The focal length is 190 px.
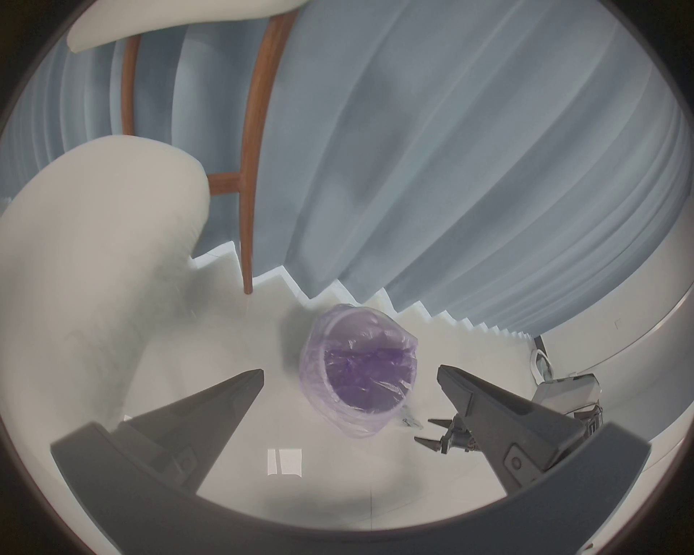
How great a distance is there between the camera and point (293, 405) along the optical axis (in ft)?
1.421

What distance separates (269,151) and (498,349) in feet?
5.116

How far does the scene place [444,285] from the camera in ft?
1.867

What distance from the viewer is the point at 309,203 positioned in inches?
16.52

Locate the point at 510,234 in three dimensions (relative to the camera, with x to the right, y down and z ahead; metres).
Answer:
(0.427, -0.112, 0.382)

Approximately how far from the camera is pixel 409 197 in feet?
1.295

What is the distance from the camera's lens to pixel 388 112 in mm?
226

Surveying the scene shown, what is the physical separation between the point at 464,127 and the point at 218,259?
2.462 ft

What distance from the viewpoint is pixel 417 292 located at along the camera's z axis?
2.125 feet

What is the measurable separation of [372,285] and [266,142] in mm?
473

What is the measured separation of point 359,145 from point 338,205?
0.414 feet

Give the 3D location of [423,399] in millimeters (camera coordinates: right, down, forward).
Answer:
(291, 466, 601)

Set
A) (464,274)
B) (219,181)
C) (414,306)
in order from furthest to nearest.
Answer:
(414,306)
(464,274)
(219,181)

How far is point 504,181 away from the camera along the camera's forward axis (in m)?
0.350

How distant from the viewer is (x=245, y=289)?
0.517 m

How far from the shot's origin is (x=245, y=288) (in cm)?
51.2

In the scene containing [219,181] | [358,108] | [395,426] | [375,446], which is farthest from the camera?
[395,426]

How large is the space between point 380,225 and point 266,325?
0.433 m

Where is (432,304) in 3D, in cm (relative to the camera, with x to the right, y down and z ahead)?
(38.4, 12.0, 79.0)

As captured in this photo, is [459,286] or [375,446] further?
[459,286]

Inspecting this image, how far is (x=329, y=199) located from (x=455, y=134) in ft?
0.962

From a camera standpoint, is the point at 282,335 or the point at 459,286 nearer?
the point at 282,335

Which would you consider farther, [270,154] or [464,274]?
[464,274]
